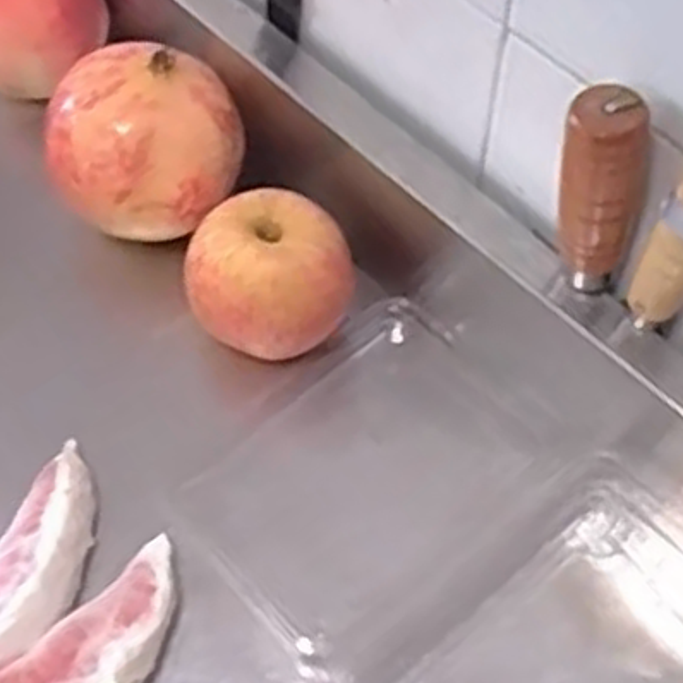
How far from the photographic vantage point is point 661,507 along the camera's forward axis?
54.6 centimetres

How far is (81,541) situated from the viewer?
1.747ft

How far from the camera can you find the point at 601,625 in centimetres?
53.6

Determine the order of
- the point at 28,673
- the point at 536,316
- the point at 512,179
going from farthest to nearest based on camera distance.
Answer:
the point at 536,316 → the point at 512,179 → the point at 28,673

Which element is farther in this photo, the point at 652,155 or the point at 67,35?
the point at 67,35

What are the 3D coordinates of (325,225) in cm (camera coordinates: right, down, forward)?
(-0.8, -5.9, 57.2)

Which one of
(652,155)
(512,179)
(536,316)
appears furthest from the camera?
(536,316)

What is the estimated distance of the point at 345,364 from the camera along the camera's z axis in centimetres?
61.6

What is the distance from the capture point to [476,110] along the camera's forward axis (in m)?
0.540

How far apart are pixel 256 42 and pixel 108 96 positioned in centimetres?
9.7

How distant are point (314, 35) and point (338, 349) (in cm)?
16.6

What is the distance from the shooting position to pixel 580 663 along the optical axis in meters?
0.530

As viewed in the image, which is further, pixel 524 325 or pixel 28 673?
pixel 524 325

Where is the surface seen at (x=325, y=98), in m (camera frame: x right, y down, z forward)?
(-0.009, -0.129, 0.598)

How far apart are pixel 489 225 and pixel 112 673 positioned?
26.0cm

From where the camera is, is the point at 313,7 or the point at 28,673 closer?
the point at 28,673

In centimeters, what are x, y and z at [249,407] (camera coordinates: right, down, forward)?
(-4.8, 3.4, 59.3)

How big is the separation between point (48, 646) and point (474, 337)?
26.8cm

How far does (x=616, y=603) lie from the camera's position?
53.8cm

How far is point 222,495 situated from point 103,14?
302 millimetres

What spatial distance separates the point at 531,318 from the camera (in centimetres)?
62.3

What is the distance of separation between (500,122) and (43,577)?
29.5 cm

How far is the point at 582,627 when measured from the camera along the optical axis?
0.537 meters
